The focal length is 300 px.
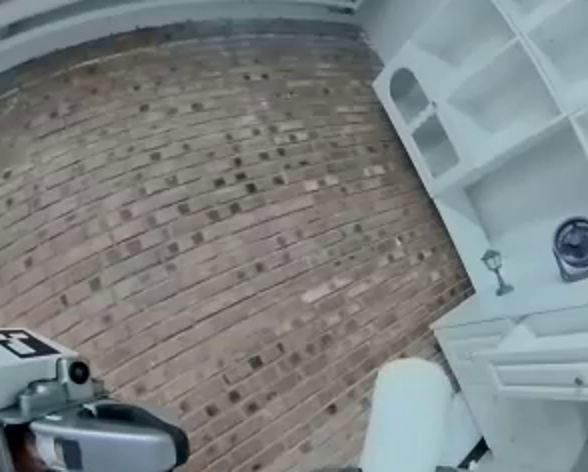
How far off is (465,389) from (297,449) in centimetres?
73.7

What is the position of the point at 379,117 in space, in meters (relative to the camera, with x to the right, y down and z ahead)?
(0.419, -0.658, 1.629)

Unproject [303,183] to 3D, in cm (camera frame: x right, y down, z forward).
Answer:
(3.4, -22.1, 133.7)

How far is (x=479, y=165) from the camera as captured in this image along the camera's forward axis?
1.10m

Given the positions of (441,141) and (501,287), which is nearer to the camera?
(501,287)

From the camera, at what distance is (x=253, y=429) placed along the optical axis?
92.8cm

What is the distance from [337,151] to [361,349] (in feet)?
2.97

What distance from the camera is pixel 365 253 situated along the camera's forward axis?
4.259 ft

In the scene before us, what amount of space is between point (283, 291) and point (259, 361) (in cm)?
26.9

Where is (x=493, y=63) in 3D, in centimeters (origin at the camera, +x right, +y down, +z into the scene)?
(66.4, -70.3, 95.8)

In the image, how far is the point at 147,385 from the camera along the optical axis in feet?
3.00

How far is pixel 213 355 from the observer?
1.00 meters

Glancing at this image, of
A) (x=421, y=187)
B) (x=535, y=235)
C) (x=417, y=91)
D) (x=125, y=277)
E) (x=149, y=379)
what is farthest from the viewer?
(x=421, y=187)

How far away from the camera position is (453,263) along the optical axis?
4.689ft

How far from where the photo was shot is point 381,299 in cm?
123.8

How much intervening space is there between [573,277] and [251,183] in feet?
3.99

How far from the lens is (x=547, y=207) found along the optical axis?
3.546 feet

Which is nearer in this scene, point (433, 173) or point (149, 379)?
point (149, 379)

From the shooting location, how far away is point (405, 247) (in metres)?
1.37

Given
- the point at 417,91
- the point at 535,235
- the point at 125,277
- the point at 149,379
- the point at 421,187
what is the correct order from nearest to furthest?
1. the point at 149,379
2. the point at 125,277
3. the point at 535,235
4. the point at 417,91
5. the point at 421,187

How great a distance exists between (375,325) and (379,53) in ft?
5.51

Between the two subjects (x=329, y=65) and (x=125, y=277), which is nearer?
(x=125, y=277)

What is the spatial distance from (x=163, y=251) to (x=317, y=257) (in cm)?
55.7
